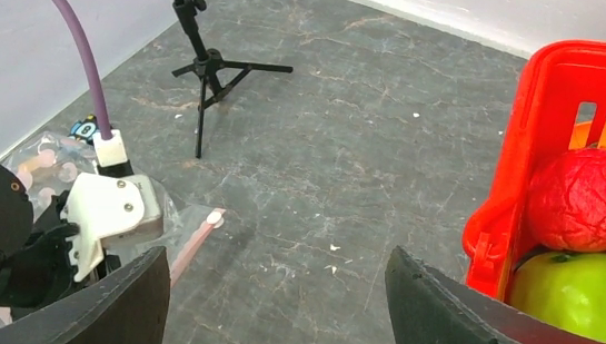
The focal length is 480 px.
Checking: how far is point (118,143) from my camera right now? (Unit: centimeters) 31.7
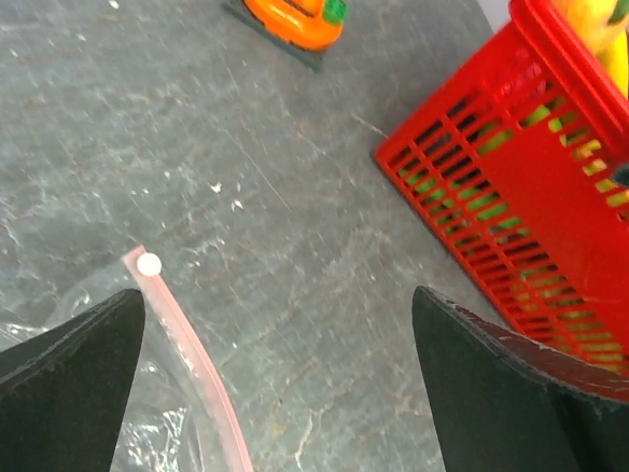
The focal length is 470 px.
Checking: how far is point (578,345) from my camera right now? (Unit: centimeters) 47.8
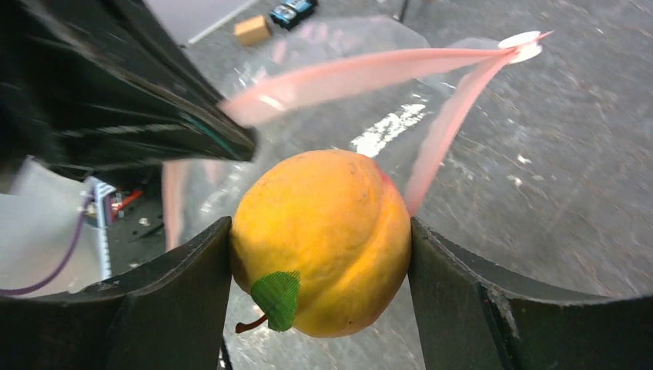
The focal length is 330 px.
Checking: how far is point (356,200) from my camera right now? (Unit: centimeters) 11.9
